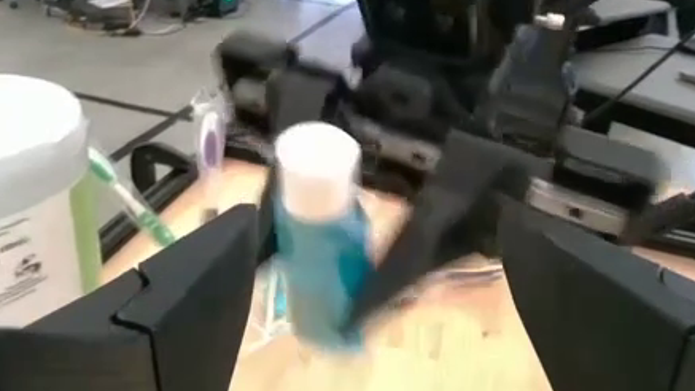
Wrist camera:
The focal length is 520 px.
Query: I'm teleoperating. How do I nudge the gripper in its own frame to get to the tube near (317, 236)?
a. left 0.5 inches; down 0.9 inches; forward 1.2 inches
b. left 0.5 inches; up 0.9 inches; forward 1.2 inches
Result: a
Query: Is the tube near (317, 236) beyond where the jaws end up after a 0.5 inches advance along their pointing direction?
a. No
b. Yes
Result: b
